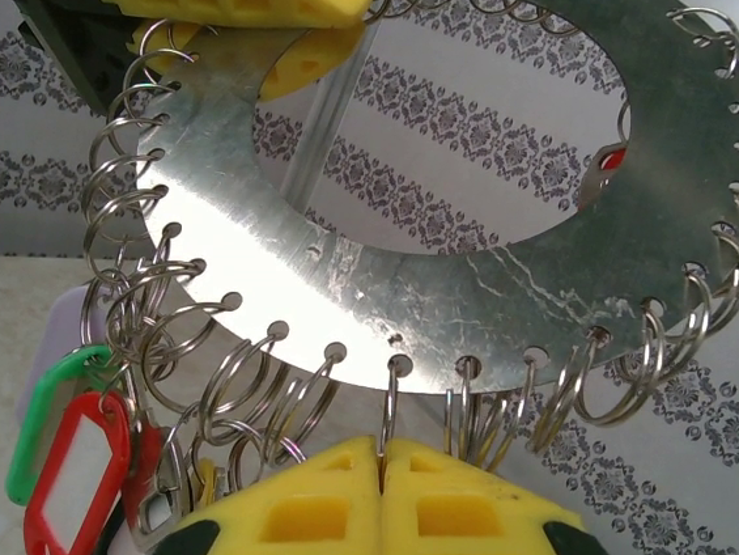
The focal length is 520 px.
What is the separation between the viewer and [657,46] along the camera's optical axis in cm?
12.0

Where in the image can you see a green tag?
(34, 429)

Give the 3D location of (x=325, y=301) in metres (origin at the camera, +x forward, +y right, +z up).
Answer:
(0.094, -0.008, -0.004)

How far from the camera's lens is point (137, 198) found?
10.9cm

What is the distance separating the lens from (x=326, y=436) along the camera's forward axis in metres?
0.553

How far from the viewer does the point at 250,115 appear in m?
0.120

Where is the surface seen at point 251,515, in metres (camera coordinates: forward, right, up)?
(0.067, -0.015, -0.031)

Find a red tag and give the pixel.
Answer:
(80, 475)

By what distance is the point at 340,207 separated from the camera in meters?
0.847

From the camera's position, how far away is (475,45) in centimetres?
68.3

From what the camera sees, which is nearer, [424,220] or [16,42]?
[16,42]

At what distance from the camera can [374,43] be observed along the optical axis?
2.645 ft

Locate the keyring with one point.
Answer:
(342, 286)

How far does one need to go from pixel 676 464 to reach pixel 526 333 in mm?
543

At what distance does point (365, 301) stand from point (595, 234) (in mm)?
45

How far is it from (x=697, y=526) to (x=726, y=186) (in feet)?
1.782

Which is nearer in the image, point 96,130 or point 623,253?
point 623,253

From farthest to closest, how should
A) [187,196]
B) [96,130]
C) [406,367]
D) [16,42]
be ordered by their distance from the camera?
[96,130], [16,42], [187,196], [406,367]

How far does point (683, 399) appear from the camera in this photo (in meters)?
0.511

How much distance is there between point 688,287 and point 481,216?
0.595 m
